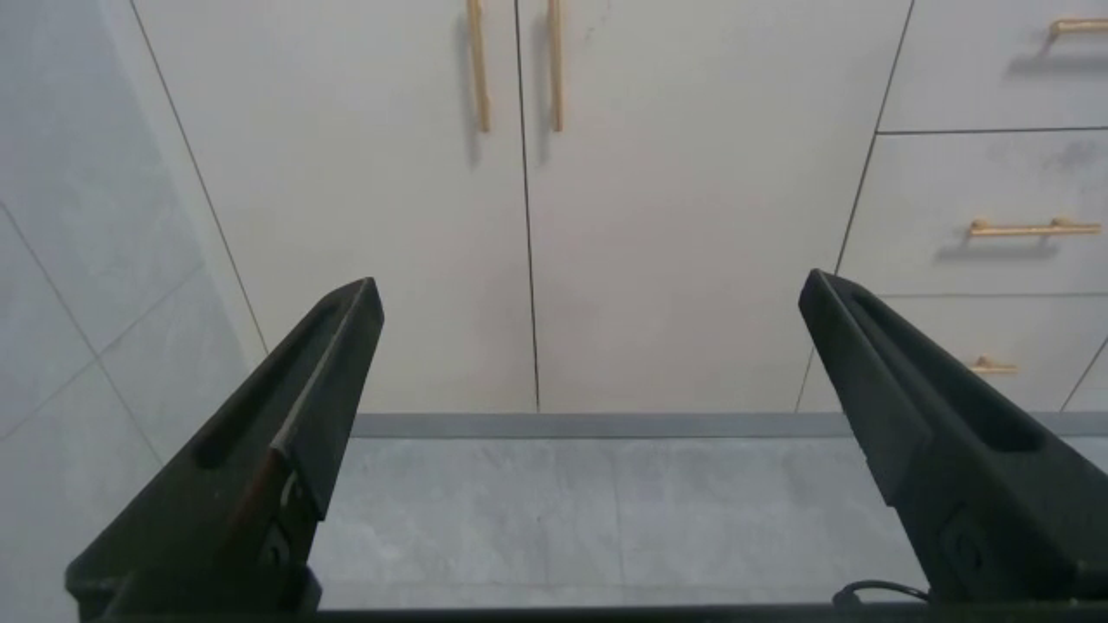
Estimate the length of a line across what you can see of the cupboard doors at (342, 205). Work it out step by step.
True span ≈ 39.0 cm
Opposite edges: (217, 211), (523, 197)
Span in the image = √((523 - 217)² + (211 - 197)²) = 306 px
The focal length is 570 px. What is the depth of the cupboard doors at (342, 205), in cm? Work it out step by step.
Distance from the camera = focal length × true span / span in the image = 570 × 39.0 / 306 = 72.6 cm
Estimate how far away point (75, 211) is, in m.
0.556
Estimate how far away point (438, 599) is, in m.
0.800
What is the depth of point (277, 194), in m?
0.704
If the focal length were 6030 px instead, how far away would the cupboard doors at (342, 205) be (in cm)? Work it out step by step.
Distance from the camera = focal length × true span / span in the image = 6030 × 39.0 / 306 = 768.5 cm
